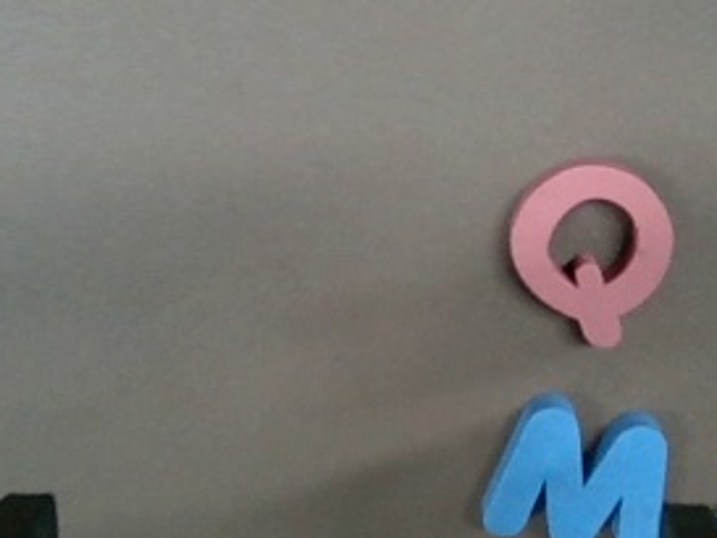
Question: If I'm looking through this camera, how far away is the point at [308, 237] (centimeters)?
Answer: 21.5 centimeters.

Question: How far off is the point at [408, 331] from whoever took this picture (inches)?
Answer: 8.7 inches.

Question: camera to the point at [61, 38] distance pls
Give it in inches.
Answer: 8.2 inches.

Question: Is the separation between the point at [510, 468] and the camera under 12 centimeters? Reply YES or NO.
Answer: NO.

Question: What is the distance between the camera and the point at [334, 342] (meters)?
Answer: 0.221 meters.

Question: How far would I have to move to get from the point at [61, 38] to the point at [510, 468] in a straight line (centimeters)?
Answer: 12.9 centimeters.

